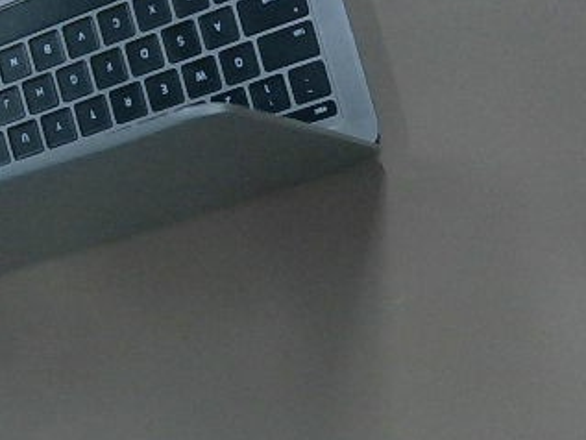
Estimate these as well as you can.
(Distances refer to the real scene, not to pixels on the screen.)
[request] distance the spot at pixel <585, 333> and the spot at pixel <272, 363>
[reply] That's roughly 5.4 inches.
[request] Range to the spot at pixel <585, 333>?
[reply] 14.0 inches or so.
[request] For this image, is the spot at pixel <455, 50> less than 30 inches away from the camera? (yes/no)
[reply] Yes.
